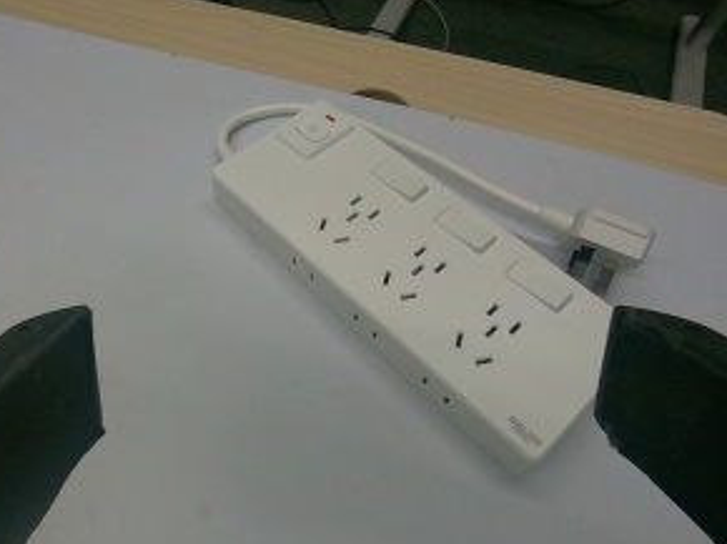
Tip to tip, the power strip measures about 0.210 meters.
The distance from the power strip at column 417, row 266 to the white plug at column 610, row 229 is 0.094 meters.
